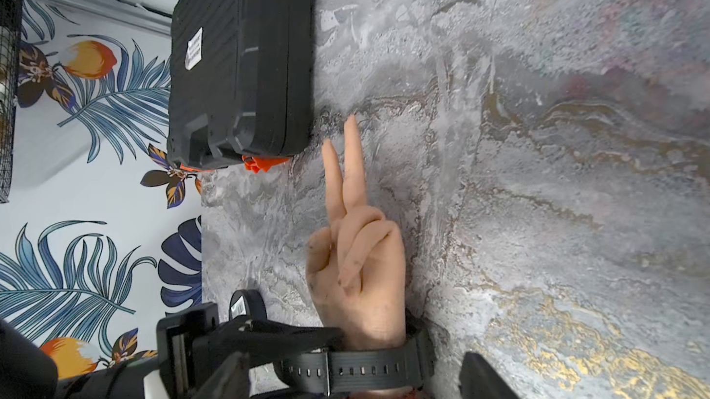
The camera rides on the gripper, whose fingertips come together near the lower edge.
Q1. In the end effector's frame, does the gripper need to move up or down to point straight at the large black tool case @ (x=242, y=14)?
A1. The gripper should go up.

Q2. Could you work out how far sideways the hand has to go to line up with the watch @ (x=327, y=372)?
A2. Close to 2.0 cm left.

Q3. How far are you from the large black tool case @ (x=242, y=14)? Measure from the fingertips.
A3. 33.9 cm in a straight line.

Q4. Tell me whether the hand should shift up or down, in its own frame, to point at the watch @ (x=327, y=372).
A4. It's down.

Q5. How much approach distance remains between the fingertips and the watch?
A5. 7.4 cm more.

